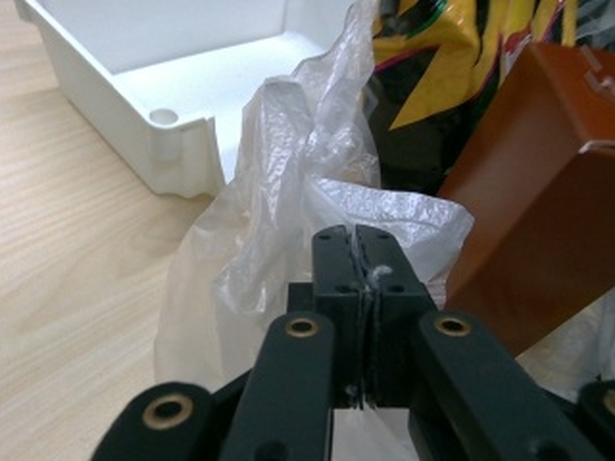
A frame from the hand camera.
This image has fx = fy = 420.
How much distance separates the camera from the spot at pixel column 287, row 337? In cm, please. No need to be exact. Approx. 7 centimetres
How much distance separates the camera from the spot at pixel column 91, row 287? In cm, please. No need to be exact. Approx. 24 centimetres
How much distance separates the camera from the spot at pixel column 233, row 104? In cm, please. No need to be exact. Approx. 38 centimetres
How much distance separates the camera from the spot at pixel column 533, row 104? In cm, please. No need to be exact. Approx. 12 centimetres
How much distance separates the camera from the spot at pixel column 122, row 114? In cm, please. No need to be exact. Approx. 26 centimetres
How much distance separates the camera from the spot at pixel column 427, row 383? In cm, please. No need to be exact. Approx. 7 centimetres
